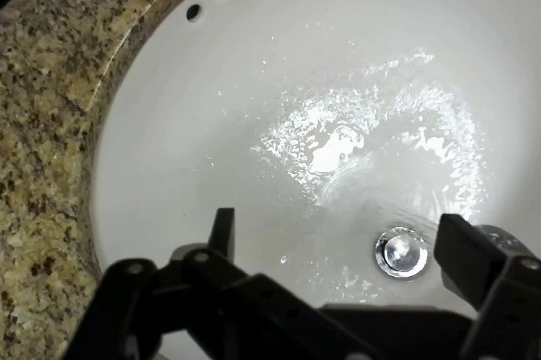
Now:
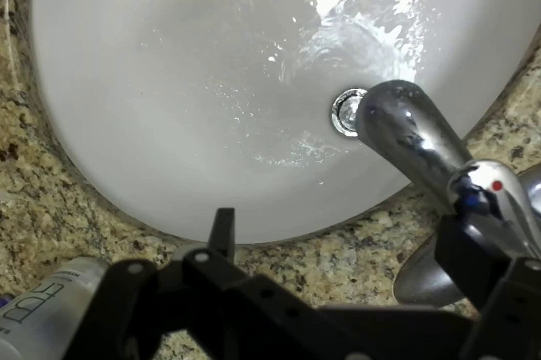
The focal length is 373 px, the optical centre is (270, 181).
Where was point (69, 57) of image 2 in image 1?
[126, 176]
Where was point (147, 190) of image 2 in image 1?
hidden
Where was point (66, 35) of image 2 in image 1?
[127, 156]
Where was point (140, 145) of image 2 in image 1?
hidden
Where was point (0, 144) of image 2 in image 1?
[37, 257]
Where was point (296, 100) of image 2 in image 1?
[342, 234]
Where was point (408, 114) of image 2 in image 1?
hidden
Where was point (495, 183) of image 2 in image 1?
out of view
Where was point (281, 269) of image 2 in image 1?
out of view
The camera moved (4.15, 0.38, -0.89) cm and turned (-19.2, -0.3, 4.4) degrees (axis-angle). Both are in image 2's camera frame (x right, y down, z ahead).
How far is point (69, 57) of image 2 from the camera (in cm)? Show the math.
Same point in image 1: (126, 176)
Lens distortion: small
Without the rotation = (126, 176) rotated by (19.2, 0.3, -4.4) degrees = (115, 58)
Shift in x = 115 − 69 = 46 px
Pixels from centre = 115 − 270 = -155 px
Depth = (focal length × move right − pixels from centre × move ahead) / shift = (373 × 4.15 − (-155) × (-0.89)) / 46 = (1547.95 − 137.95) / 46 = 1410 / 46 = 30.7 cm
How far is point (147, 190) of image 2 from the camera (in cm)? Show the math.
Same point in image 1: hidden, so can't triangulate
Depth by eye ≈ 32.8 cm
